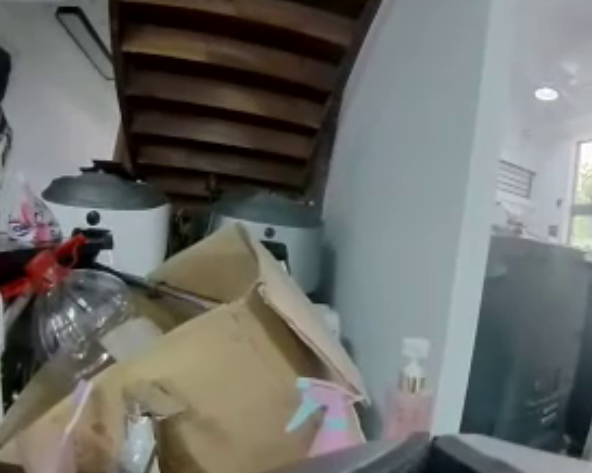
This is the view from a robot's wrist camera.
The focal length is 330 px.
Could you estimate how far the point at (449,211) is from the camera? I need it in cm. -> 80.4 cm
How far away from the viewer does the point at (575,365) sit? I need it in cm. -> 86.7 cm
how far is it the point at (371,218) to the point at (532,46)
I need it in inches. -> 45.5 in
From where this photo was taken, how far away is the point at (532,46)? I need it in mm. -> 1183 mm
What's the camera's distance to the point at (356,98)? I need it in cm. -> 223.8 cm
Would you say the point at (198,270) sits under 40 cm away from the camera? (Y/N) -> N
